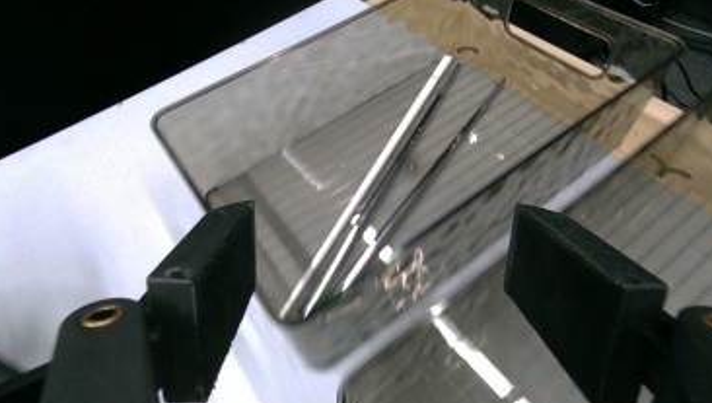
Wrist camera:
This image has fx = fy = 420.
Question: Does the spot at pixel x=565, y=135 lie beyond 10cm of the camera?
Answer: Yes

